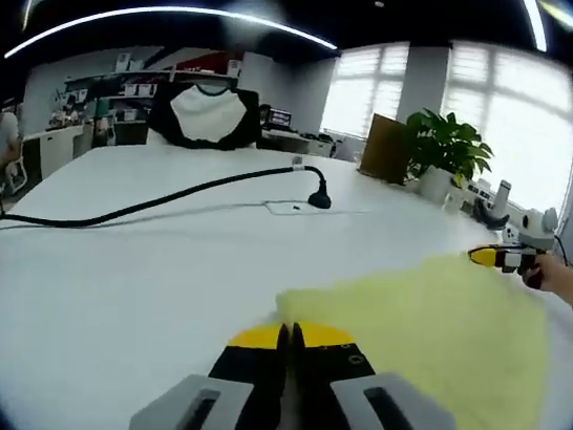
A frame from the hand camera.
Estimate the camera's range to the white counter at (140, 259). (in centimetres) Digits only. 15.0
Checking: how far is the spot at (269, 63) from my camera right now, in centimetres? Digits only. 428.0
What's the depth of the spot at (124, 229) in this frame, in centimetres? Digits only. 18.1
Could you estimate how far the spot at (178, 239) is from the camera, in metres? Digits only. 0.189
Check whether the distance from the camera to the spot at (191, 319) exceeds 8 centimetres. yes
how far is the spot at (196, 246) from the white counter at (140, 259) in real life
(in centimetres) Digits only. 5.4
